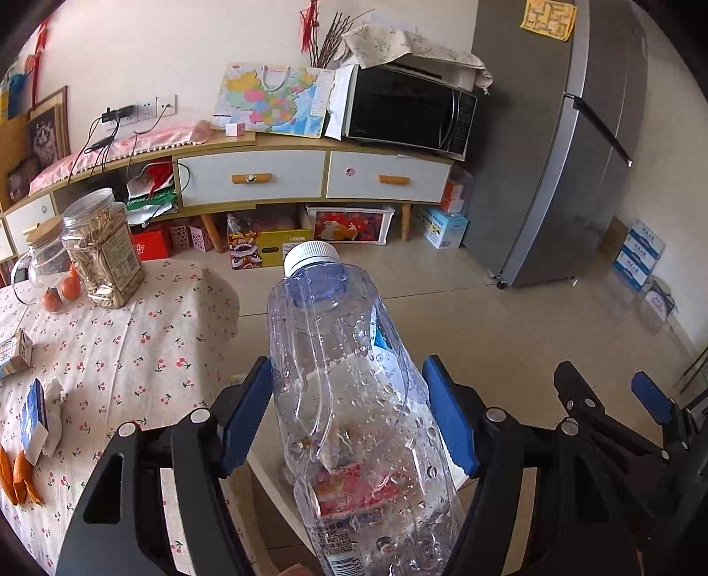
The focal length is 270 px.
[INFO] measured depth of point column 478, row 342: 77.8 centimeters.
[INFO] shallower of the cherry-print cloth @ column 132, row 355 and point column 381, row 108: The cherry-print cloth @ column 132, row 355.
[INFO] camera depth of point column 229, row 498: 17.6 centimeters.
